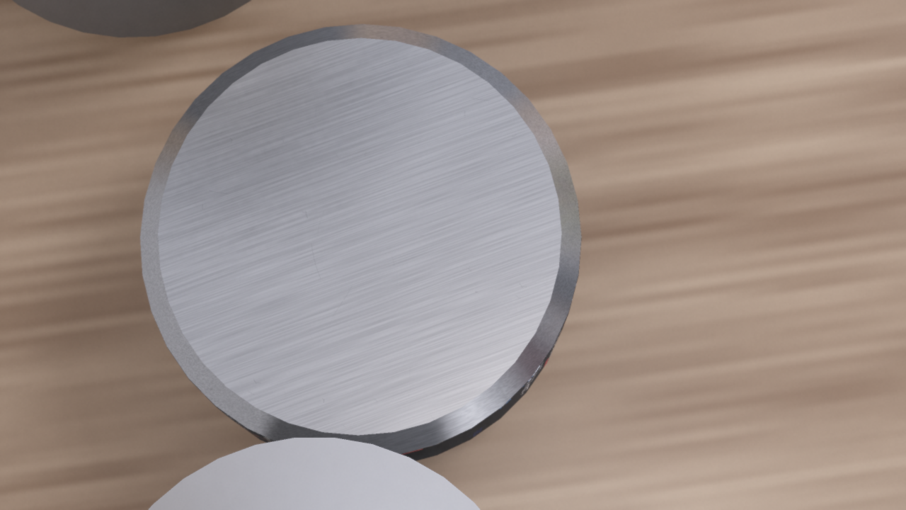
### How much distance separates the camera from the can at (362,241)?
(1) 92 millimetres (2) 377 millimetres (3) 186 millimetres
2

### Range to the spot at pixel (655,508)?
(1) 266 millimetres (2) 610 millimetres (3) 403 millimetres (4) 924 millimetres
3

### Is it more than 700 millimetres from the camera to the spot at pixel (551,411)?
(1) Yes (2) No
2

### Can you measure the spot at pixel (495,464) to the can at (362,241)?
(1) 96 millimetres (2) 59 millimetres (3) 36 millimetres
2

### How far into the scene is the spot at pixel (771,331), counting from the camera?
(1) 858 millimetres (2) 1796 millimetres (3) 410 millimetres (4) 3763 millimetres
3

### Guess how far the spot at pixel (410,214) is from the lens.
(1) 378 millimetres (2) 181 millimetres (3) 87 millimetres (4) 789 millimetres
1

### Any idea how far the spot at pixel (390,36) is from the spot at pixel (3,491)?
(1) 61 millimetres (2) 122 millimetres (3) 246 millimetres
2

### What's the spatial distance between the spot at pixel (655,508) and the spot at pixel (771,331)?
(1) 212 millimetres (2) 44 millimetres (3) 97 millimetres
2

